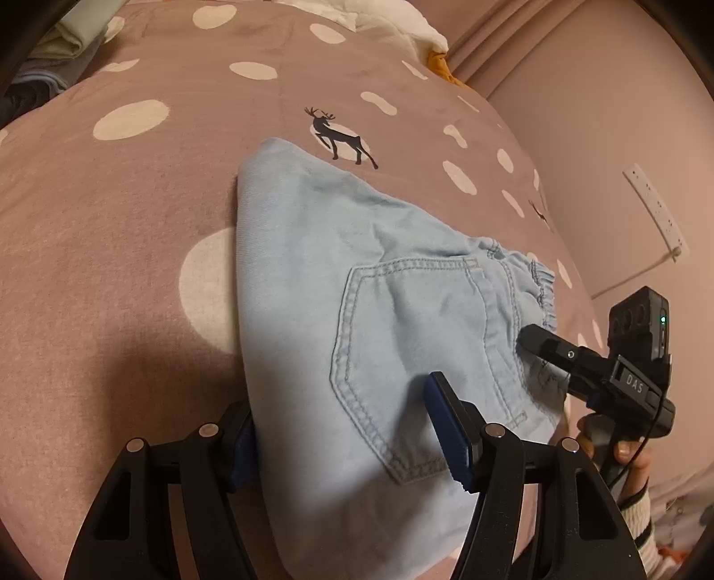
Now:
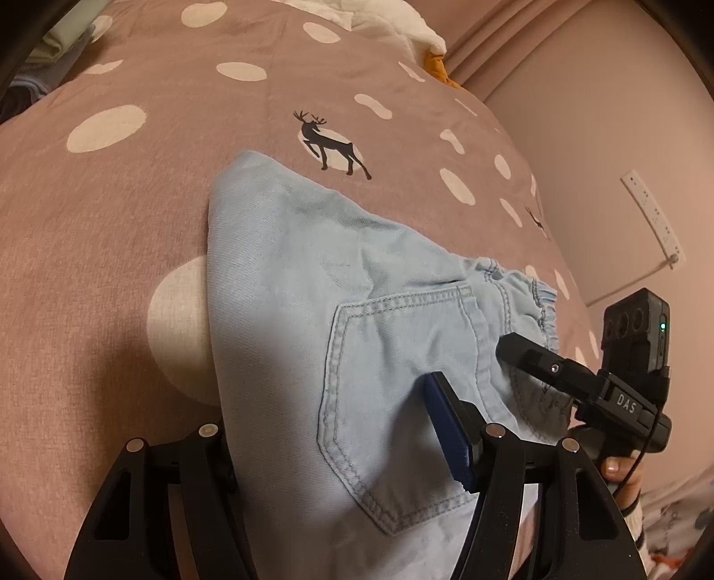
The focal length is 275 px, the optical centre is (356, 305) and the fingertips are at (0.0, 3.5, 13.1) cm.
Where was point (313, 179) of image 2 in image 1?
[330, 163]
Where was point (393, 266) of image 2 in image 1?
[402, 236]
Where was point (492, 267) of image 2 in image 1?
[494, 246]
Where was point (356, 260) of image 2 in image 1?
[368, 231]
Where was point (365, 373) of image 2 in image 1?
[377, 325]
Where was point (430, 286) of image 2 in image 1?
[437, 255]
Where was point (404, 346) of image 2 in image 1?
[415, 302]
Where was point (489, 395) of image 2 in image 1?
[496, 359]
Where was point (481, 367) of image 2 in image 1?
[490, 332]
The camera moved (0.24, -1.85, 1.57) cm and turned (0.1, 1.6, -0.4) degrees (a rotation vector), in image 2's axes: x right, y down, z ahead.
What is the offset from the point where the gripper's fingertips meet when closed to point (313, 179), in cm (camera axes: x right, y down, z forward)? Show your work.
Match in image 1: (330, 163)
Lens distortion: too large to triangulate
Depth ≈ 18.5 cm
Right of the camera ≈ -3.1 cm
Down from the camera ≈ -9.2 cm
From the fingertips = (right, down, depth) - fingertips = (-3.1, -9.2, 18.5) - (0.0, 3.5, 13.1) = (-3.1, -12.7, 5.4) cm
Is that point where the fingertips would close? no
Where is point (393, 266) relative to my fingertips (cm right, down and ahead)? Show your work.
Match in image 1: (402, 236)
Lens distortion: small
Corrected for the turn = (402, 236) rotated by (-0.1, -1.6, 0.4) degrees = (395, 237)
Shift in y = 237 - 266 = -29 px
Pixels from centre = 237 - 305 = -68 px
Depth = (focal length × move down - pixels from centre × move ahead) / shift = (275 × (-1.85) - (-68) × 1.57) / (-29) = (-508.75 - (-106.76)) / (-29) = -401.99 / (-29) = 13.9 cm
Right of the camera = (x - centre x) × depth / focal length = (393 - 356) × 13.9 / 275 = 1.9 cm
Down from the camera = (y - centre y) × depth / focal length = (266 - 305) × 13.9 / 275 = -2.0 cm
From the fingertips = (right, down, depth) - fingertips = (1.9, -2.0, 13.9) - (0.0, 3.5, 13.1) = (1.9, -5.5, 0.8) cm
Is that point where the fingertips would close? no
